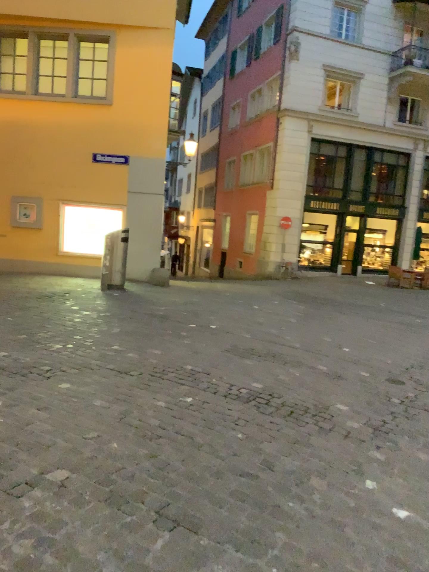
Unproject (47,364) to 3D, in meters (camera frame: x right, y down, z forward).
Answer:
(-1.49, 0.76, 4.25)

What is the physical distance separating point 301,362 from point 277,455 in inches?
84.4

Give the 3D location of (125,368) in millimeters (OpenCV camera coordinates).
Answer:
(-793, 796, 4254)

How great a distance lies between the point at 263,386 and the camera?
4.05 meters

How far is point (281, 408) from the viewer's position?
11.7 ft

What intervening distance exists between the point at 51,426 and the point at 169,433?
0.74 m

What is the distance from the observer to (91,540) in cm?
194

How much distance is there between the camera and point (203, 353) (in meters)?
4.94

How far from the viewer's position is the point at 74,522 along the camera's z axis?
6.72ft

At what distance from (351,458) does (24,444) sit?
1.92 metres

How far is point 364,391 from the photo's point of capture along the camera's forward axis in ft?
13.6

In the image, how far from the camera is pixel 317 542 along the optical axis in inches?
81.1

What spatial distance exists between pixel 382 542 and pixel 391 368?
9.75 ft

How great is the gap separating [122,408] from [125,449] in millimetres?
603

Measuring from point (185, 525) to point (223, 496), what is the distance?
29 cm

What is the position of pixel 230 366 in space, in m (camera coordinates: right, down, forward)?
(0.16, 0.83, 4.54)

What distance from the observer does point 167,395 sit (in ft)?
12.0

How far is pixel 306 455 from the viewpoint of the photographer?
2.84m
